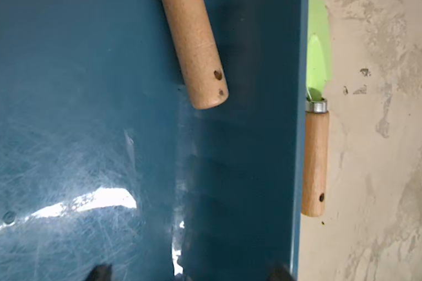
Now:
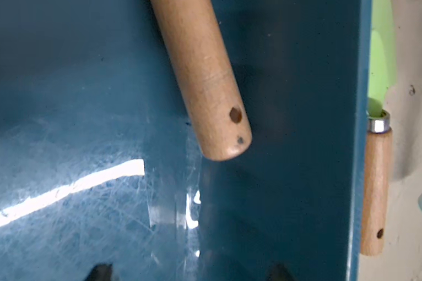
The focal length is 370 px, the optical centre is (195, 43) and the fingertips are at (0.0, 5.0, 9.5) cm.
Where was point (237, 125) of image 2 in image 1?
[219, 81]
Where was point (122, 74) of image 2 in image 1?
[137, 44]
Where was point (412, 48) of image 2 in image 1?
[345, 57]
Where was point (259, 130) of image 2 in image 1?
[233, 90]
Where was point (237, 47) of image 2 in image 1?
[218, 30]
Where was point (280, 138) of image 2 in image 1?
[247, 105]
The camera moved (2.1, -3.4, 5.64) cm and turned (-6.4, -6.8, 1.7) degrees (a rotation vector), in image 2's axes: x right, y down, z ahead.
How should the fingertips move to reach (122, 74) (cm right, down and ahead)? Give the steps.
Same point in image 1: (137, 44)
Lens distortion: small
With the camera's turn undone = (137, 44) rotated by (6.4, 6.8, -1.7) degrees = (181, 4)
Shift in y = 4 - 74 = -70 px
Pixels from centre = 4 - 43 = -39 px
Depth = (focal length × move down - pixels from centre × move ahead) / shift = (370 × (-3.4) - (-39) × 5.64) / (-70) = (-1258 - (-219.96)) / (-70) = -1038.04 / (-70) = 14.8 cm
Right of the camera = (x - centre x) × depth / focal length = (122 - 195) × 14.8 / 370 = -2.9 cm
Down from the camera = (y - centre y) × depth / focal length = (74 - 43) × 14.8 / 370 = 1.2 cm
From the fingertips = (right, down, depth) - fingertips = (-2.9, 1.2, 14.8) - (0.0, 5.0, 9.5) = (-2.9, -3.8, 5.3) cm
If I closed now, would that point be between the fingertips? no
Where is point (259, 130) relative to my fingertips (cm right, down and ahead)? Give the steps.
Same point in image 1: (233, 90)
Lens distortion: small
With the camera's turn undone = (233, 90) rotated by (6.4, 6.8, -1.7) degrees = (278, 47)
Shift in y = 47 - 130 = -83 px
Pixels from centre = 47 - 43 = 4 px
Depth = (focal length × move down - pixels from centre × move ahead) / shift = (370 × (-3.4) - 4 × 5.64) / (-83) = (-1258 - 22.56) / (-83) = -1280.56 / (-83) = 15.4 cm
Right of the camera ≈ 2.7 cm
Down from the camera ≈ 3.4 cm
From the fingertips = (right, down, depth) - fingertips = (2.7, 3.4, 15.4) - (0.0, 5.0, 9.5) = (2.7, -1.6, 5.9) cm
If I closed now, would that point be between the fingertips? no
